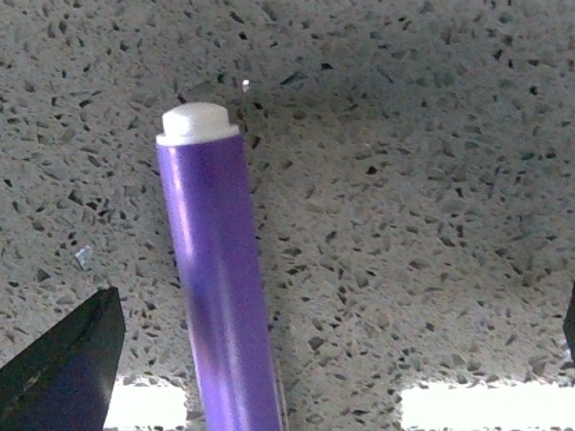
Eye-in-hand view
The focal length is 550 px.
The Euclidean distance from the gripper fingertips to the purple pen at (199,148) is 38 millimeters.
